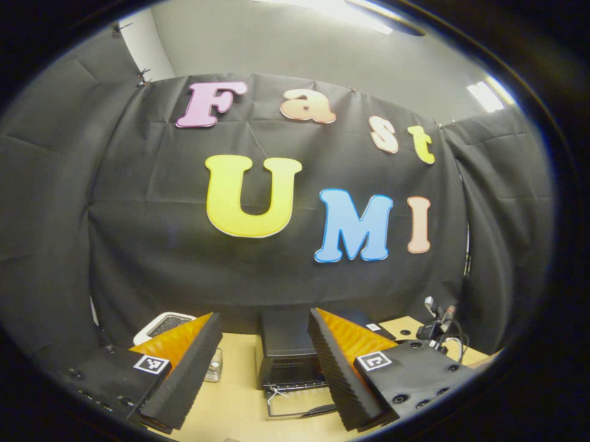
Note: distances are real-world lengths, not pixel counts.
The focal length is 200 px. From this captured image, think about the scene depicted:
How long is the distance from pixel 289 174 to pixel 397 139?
2.206ft

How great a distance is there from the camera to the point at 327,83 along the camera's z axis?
799mm

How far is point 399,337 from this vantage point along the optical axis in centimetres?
61.2

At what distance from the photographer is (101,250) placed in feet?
1.637

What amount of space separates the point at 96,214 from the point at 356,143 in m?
1.175

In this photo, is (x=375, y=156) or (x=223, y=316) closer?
(x=223, y=316)

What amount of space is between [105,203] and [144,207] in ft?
0.694

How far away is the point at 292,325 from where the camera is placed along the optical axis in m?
0.462

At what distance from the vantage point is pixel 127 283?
1.757 ft

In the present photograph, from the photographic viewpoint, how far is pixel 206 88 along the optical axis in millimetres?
661

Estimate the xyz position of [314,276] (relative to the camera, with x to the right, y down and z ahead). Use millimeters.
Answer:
(78, 236, 713)

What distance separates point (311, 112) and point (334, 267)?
75.8 cm

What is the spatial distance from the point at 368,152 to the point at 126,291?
1.254 meters

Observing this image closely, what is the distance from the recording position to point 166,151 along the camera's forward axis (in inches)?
23.57

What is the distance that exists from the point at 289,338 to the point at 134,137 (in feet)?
3.311

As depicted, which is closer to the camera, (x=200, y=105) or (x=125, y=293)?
(x=125, y=293)

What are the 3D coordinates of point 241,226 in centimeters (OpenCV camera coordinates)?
(-18.1, 2.0, 64.5)

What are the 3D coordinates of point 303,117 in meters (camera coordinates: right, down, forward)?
(0.059, -0.511, 0.752)

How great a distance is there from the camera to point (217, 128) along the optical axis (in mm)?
659

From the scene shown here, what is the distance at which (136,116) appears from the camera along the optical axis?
56.1 cm

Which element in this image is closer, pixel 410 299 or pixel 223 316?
pixel 223 316
